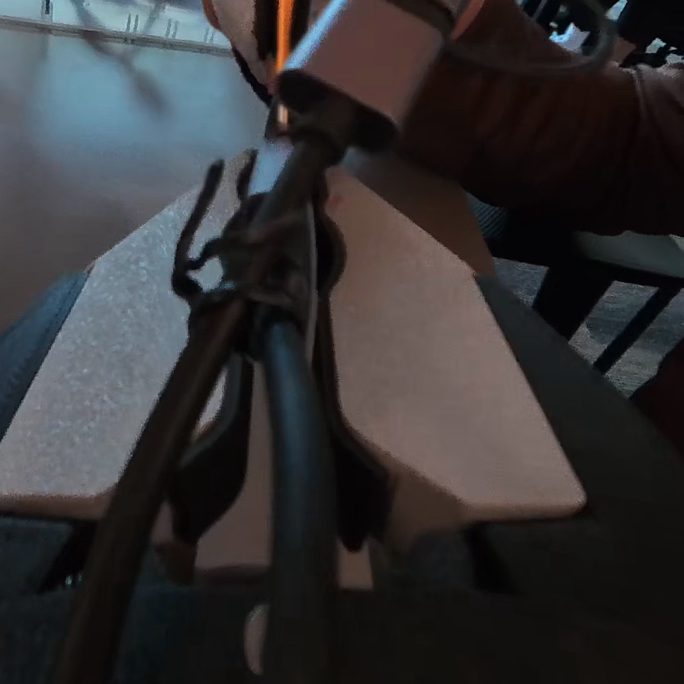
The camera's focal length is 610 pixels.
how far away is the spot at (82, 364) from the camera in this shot 79 mm
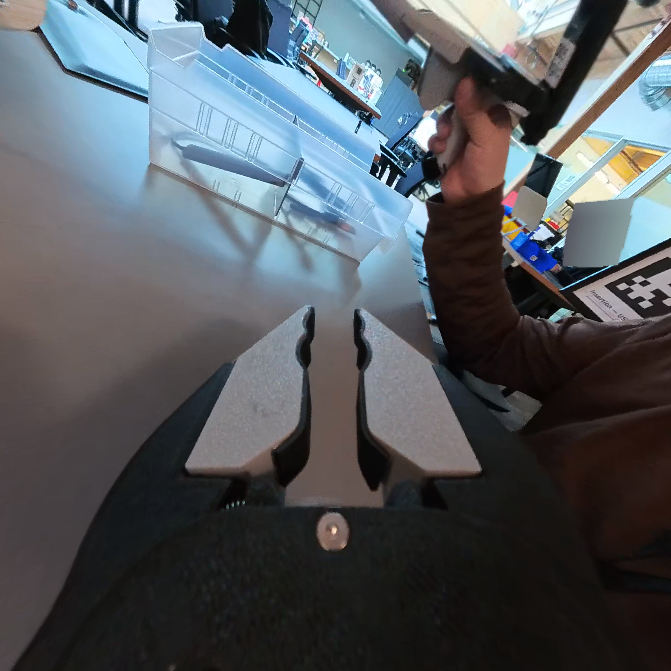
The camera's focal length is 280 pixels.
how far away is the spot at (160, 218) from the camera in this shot 241 mm
